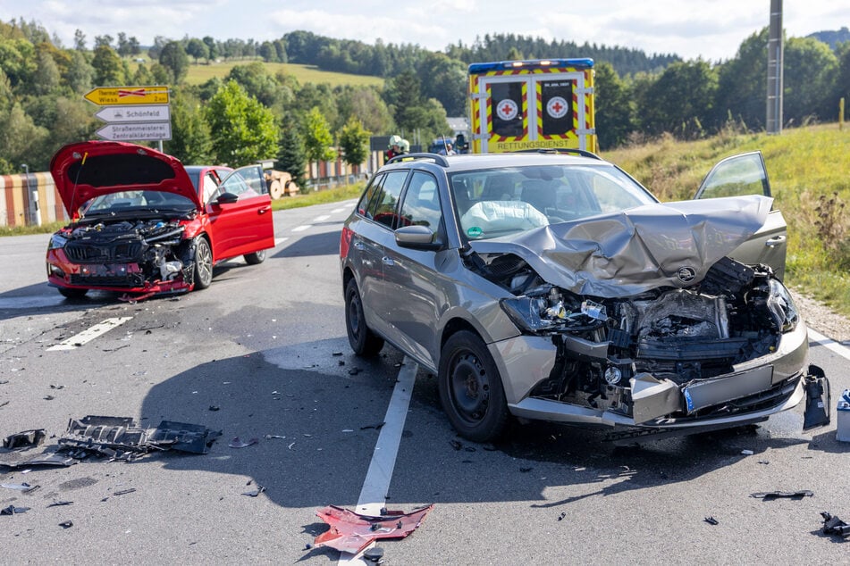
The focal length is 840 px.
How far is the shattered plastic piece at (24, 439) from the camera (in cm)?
546.9
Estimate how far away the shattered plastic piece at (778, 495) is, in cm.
425.8
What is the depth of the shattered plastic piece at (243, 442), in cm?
542.6
